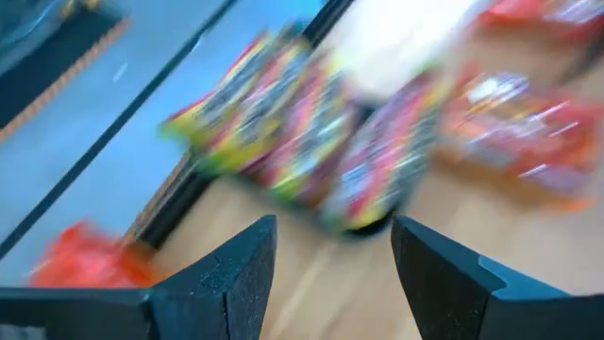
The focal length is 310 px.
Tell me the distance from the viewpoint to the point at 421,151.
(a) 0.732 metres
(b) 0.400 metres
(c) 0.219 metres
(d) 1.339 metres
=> (c)
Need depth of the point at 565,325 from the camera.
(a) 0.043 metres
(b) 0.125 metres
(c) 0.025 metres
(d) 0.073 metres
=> (a)
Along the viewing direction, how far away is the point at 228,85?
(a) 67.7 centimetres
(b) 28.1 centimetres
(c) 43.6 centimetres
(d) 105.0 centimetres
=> (b)
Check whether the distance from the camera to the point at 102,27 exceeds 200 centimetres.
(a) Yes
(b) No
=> (b)
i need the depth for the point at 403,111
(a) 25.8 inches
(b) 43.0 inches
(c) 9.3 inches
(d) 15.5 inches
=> (c)
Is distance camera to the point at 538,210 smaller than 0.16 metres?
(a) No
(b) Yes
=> (a)
